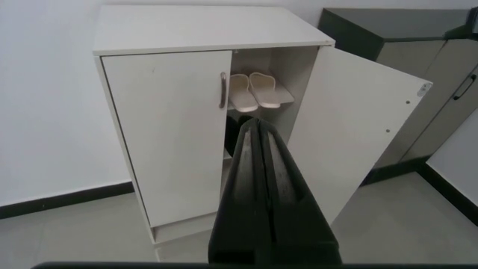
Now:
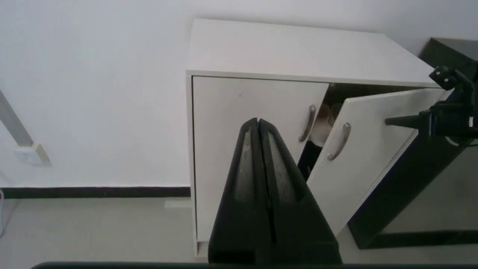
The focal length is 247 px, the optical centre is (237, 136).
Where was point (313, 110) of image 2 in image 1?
[224, 77]
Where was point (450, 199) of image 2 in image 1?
hidden
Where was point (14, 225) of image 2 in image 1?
out of view
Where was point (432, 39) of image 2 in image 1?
[324, 9]
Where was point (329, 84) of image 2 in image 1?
[233, 51]
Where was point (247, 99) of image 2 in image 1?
[161, 73]
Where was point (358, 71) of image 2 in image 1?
[256, 38]
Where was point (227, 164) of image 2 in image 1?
[158, 141]
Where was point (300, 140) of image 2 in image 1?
[220, 107]
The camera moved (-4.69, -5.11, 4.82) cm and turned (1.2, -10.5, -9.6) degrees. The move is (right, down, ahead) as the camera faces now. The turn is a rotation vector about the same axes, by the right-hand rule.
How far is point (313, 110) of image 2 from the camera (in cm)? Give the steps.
Match in image 1: (224, 77)
Lens distortion: small
Corrected for the turn = (224, 77) rotated by (-1.2, 10.5, 9.6) degrees = (279, 84)
Disparity in x = 279 - 313 = -34 px
Pixels from centre = 279 - 237 = 42 px
Depth = (focal length · move right - pixels from centre · move ahead) / disparity = (247 · (-4.69) - 42 · 4.82) / (-34) = (-1158.43 - 202.44) / (-34) = -1360.87 / (-34) = 40.0 cm
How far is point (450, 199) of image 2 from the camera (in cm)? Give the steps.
Match in image 1: hidden, so can't triangulate
Depth by eye ≈ 67.7 cm
